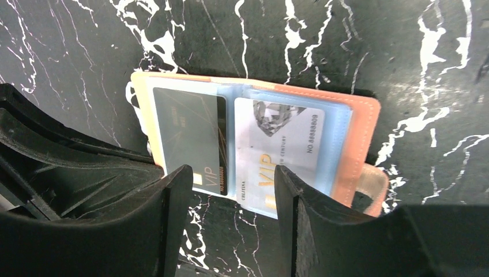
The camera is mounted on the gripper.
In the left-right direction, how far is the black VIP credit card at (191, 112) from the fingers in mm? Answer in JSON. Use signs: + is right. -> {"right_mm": -28}
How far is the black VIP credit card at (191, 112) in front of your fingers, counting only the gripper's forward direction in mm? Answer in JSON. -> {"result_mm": 43}
